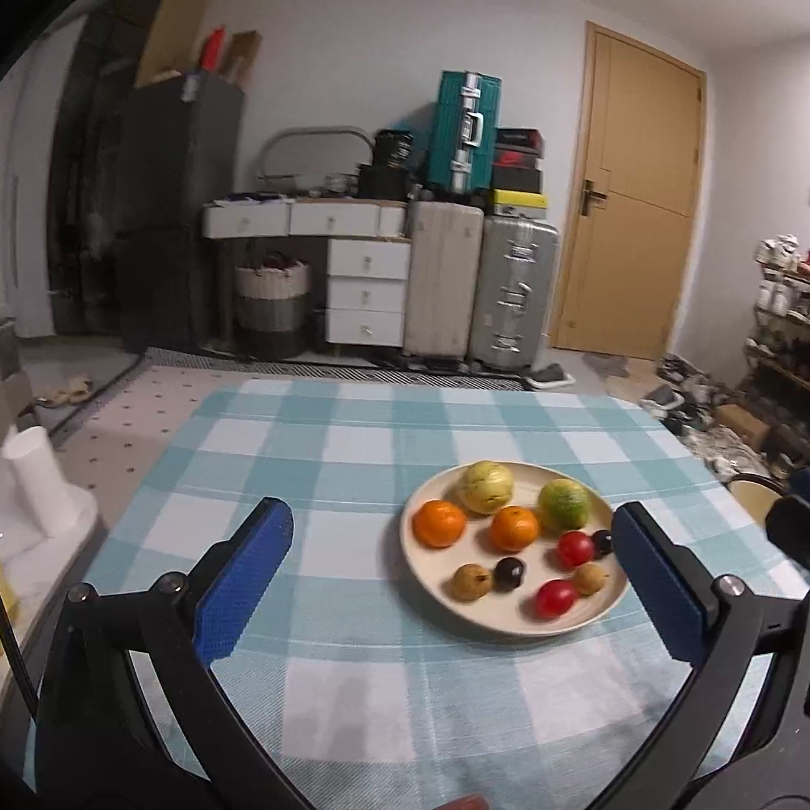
> Suppose the left side of the image were blacked out. Would the green-and-yellow citrus be hidden? Answer in JSON.
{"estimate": "no"}
> If the photo were mistakenly rotated 180 degrees and then flipped top-to-bottom, which side of centre would the green-and-yellow citrus be on, right or left? Answer in JSON.
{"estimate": "left"}
